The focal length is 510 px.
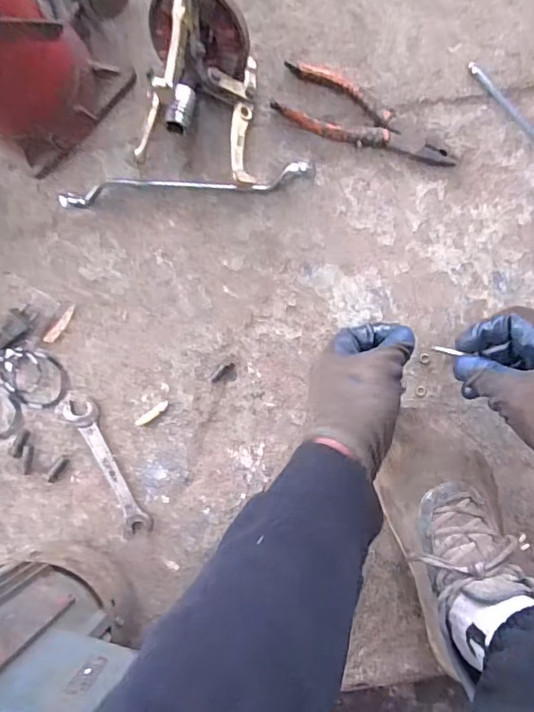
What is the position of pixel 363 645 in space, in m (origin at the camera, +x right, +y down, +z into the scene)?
(0.110, 0.330, 0.531)

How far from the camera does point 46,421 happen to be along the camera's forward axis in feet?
1.903

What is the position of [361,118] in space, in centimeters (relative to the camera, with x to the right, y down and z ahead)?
(10.1, -23.5, 53.8)

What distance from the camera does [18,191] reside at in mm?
587

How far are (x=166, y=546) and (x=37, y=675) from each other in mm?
204

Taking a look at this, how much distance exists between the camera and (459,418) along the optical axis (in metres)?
0.520

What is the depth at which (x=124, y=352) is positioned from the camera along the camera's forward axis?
1.868ft

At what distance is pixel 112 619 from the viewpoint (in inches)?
19.65

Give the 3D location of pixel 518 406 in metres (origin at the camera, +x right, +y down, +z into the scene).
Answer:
(0.182, 0.037, 0.341)

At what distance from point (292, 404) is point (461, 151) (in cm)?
31.5

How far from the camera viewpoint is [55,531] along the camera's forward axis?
1.906 ft

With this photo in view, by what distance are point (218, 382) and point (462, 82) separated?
395 millimetres

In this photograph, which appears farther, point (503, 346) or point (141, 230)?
point (141, 230)

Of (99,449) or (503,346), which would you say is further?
(99,449)

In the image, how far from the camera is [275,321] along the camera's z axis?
21.74 inches

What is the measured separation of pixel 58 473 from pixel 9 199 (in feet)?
0.940

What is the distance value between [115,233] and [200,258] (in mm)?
90

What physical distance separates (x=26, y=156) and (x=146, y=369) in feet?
0.762

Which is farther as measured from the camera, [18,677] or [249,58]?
[249,58]

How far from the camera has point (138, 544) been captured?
57.2 centimetres

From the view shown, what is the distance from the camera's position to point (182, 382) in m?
0.560
